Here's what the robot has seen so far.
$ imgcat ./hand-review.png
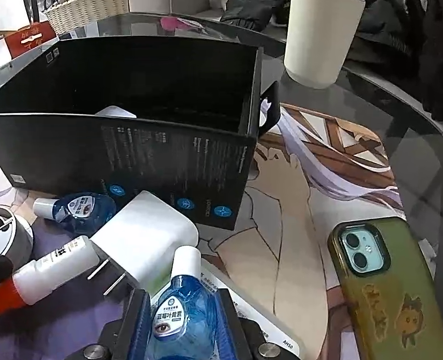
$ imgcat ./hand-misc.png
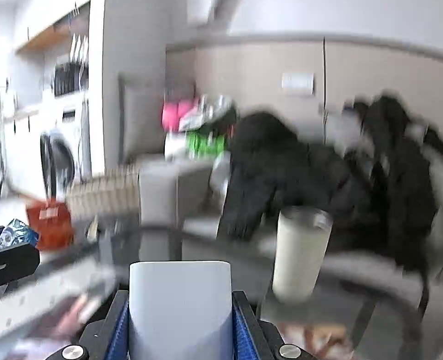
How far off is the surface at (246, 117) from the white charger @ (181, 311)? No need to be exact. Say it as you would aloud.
One hundred seventeen centimetres.

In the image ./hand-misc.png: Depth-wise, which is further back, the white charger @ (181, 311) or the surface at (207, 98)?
The surface at (207, 98).

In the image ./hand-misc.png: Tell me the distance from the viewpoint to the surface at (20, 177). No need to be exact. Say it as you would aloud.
Two hundred twenty-six centimetres.

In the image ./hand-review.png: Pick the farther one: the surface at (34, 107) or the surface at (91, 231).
The surface at (34, 107).

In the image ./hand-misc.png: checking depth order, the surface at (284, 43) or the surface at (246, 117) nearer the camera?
The surface at (246, 117).

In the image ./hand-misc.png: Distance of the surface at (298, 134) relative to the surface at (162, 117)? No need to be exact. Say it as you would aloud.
Seventy-two centimetres.

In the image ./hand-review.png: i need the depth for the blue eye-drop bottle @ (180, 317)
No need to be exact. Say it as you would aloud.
Ten centimetres.

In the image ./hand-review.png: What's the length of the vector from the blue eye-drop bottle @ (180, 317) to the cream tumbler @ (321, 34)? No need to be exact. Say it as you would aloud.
Thirty centimetres.

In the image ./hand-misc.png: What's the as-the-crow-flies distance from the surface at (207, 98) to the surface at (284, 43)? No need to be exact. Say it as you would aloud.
Fifty-eight centimetres.

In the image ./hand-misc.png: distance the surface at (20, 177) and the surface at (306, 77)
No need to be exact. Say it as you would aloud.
Two hundred sixty centimetres.

